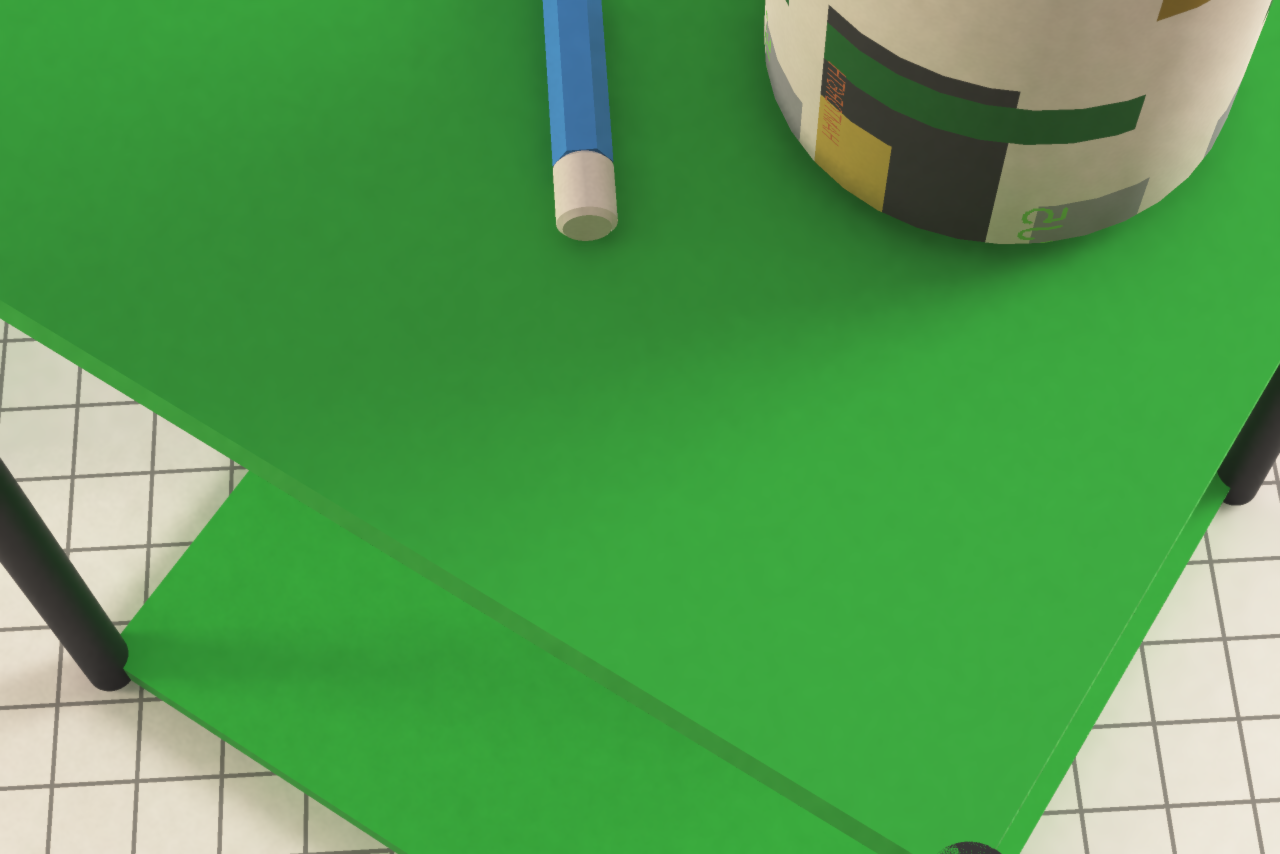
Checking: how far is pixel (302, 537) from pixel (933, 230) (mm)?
~314 mm

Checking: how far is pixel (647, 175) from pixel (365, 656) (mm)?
~276 mm

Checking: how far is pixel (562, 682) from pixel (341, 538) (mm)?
~78 mm

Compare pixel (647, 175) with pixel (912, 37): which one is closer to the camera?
pixel (912, 37)

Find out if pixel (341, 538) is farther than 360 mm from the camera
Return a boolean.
true

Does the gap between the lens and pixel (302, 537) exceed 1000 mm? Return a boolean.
false

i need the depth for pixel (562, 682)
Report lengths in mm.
~607 mm

